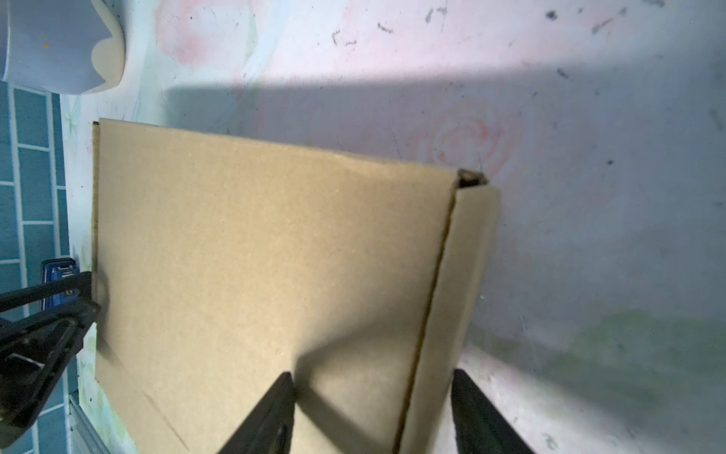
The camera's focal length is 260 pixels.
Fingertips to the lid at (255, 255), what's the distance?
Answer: The fingertips are 6.6 cm from the lid at (255, 255).
